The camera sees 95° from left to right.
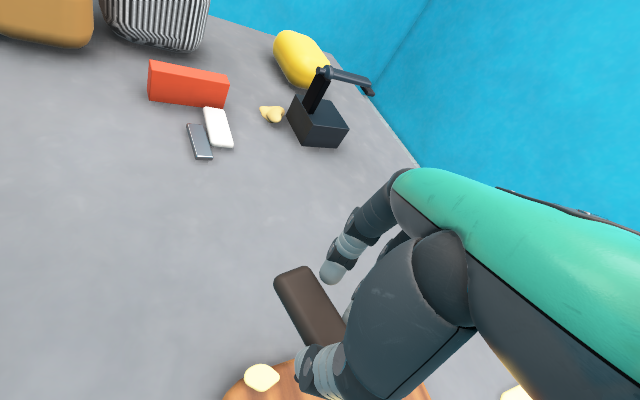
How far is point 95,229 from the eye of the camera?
0.34m

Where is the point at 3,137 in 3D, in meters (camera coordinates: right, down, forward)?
(-0.380, -0.075, 0.353)

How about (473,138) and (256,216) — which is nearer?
(256,216)

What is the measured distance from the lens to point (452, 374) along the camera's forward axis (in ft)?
1.44

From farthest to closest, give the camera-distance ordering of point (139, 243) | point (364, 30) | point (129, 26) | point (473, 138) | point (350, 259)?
point (364, 30)
point (473, 138)
point (129, 26)
point (139, 243)
point (350, 259)

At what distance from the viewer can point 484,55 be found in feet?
6.91

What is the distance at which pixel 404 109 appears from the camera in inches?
105.02

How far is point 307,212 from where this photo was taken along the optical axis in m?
0.51

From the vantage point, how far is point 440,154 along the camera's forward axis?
241.3 centimetres

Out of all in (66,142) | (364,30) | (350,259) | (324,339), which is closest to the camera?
(324,339)

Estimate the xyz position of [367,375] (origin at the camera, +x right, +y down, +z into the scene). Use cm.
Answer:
(1.7, 6.3, 10.5)

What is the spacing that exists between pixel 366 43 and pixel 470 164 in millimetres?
1329

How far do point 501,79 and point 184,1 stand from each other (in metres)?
2.17

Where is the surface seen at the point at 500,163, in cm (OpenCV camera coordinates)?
(126.3, -25.5, 206.0)

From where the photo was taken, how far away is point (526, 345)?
6.4 centimetres

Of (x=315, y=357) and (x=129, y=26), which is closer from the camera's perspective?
(x=315, y=357)

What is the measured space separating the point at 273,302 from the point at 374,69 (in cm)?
282.4

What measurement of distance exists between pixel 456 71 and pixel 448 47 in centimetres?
21.5

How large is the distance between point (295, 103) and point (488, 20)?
2.17m

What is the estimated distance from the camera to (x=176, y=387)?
282 mm

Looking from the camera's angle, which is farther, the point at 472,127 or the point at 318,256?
the point at 472,127

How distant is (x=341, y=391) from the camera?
4.52 inches

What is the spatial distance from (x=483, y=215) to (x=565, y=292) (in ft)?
0.10
